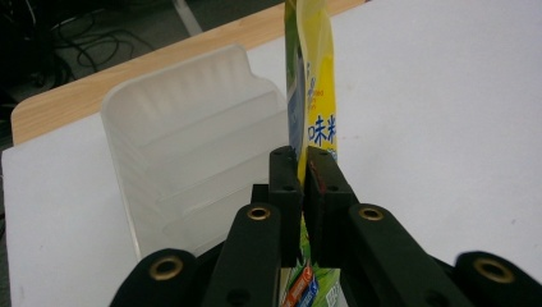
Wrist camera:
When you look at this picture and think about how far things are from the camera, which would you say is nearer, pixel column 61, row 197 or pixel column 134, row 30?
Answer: pixel column 61, row 197
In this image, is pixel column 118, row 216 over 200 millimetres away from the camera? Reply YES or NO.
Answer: YES
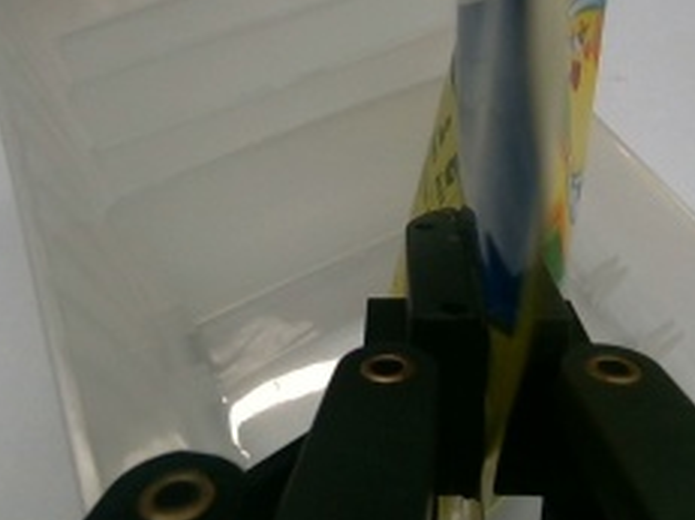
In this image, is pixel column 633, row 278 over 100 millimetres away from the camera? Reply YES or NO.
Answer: YES
